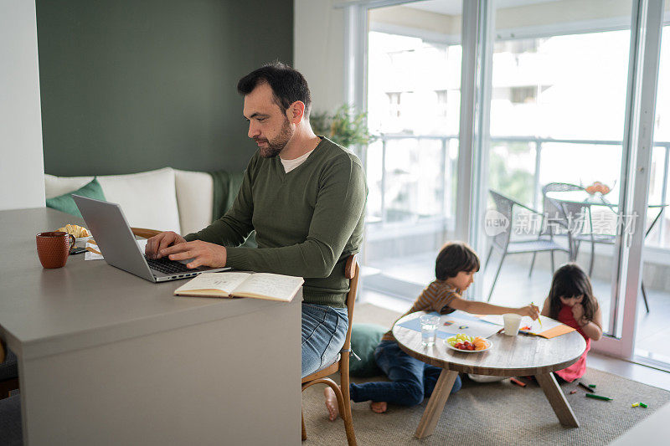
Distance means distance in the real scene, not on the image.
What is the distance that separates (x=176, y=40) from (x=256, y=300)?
316 cm

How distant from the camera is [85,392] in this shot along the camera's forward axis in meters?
1.04

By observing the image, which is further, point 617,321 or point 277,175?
point 617,321

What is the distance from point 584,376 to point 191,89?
3.05 metres

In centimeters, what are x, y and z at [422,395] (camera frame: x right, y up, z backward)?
(37, -74, -247)

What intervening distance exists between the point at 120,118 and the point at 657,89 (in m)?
3.11

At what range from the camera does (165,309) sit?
1.15 meters

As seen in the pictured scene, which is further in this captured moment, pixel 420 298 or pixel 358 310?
pixel 358 310

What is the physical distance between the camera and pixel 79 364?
103 cm

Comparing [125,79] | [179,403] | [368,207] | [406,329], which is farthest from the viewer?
[368,207]

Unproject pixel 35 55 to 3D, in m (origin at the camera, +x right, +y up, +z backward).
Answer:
(-1.36, 0.76, -2.63)

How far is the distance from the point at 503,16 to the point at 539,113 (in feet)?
2.05

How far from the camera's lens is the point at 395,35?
403cm

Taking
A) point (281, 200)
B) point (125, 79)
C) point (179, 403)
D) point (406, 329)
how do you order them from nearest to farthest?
point (179, 403) → point (281, 200) → point (406, 329) → point (125, 79)

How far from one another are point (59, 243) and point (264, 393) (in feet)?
2.16

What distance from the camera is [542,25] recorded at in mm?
3297

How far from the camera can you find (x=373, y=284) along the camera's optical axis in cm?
447

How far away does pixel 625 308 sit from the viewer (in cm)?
306

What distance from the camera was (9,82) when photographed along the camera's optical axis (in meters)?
2.55

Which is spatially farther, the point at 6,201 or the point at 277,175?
the point at 6,201

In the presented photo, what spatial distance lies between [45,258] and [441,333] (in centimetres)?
153

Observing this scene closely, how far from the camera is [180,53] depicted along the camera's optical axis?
396 centimetres

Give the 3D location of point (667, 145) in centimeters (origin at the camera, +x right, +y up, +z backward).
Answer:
(167, 39, -291)
